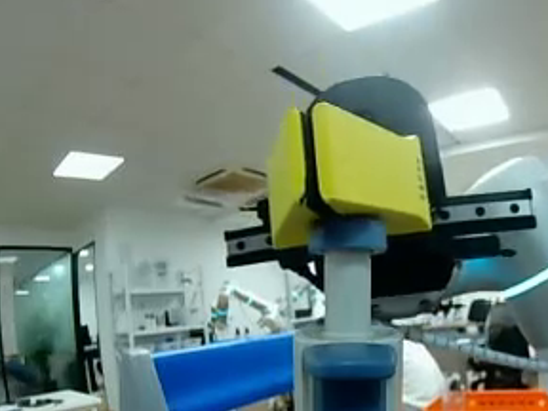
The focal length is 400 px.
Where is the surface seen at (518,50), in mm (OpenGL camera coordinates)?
(1564, 1181, -2278)

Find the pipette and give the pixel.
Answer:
[347, 404]

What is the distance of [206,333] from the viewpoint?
5.042 m

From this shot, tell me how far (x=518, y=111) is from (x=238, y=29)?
2517 millimetres

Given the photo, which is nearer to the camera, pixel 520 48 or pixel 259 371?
pixel 259 371

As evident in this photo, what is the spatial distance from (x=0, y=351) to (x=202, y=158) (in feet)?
12.577

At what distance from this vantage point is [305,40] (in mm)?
2375

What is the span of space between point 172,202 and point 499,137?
3937 millimetres

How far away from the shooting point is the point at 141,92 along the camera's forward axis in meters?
2.748

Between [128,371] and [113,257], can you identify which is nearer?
[128,371]

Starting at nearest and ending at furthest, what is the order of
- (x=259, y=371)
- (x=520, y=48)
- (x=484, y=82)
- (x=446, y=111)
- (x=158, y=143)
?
(x=259, y=371) < (x=520, y=48) < (x=484, y=82) < (x=446, y=111) < (x=158, y=143)

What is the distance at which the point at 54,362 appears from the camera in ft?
16.358

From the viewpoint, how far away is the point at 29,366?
4.668m

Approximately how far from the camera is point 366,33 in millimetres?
2298

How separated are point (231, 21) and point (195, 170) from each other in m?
2.262

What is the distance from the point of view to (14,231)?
5.065 metres

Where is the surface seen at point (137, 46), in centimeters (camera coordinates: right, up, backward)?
(-84.8, 100.8, -226.1)

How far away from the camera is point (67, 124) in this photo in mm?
2961
